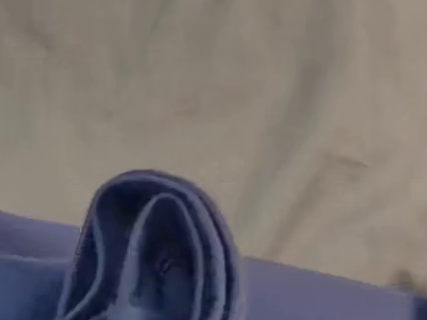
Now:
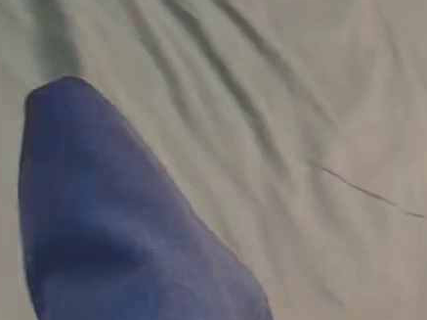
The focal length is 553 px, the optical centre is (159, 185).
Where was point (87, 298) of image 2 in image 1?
moved
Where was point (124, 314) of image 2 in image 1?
moved
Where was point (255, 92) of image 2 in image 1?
out of view
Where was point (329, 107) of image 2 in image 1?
out of view
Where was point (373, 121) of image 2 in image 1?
out of view
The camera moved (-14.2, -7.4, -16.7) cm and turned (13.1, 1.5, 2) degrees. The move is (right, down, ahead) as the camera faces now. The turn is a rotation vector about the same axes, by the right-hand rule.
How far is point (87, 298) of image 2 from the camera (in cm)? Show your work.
Same point in image 1: it moved, so can't triangulate
Depth by eye ≈ 10.4 cm
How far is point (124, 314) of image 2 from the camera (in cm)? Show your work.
Same point in image 1: it moved, so can't triangulate
Depth by eye ≈ 10.1 cm
